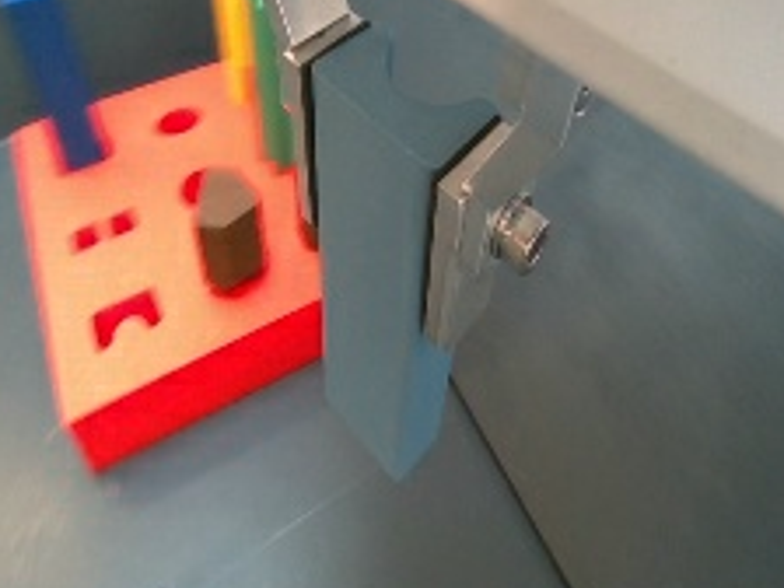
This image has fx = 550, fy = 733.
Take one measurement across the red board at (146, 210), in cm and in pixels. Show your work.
Real span ≈ 23.1 cm
Edge pixels: (109, 98), (212, 407)
Apparent span = √((212 − 109)² + (407 − 98)²) = 326 px
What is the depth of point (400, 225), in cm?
12.5
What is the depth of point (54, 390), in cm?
38.5
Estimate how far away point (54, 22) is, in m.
0.35
